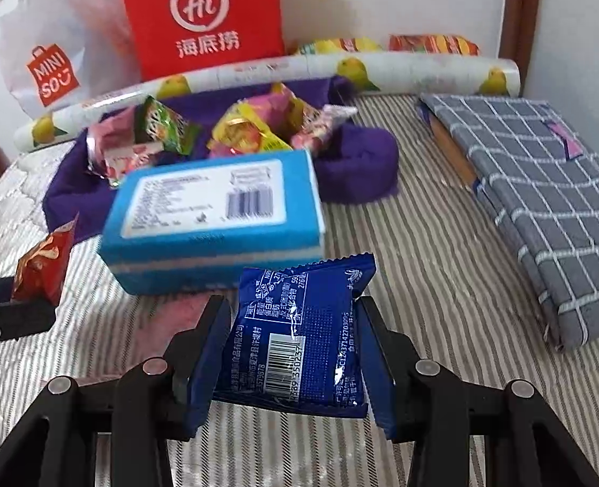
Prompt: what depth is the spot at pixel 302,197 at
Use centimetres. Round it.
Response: roughly 22 centimeters

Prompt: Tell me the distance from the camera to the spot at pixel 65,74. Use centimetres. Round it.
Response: roughly 37 centimeters

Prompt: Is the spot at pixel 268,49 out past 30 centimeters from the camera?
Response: yes

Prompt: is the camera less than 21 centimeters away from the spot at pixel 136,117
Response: no

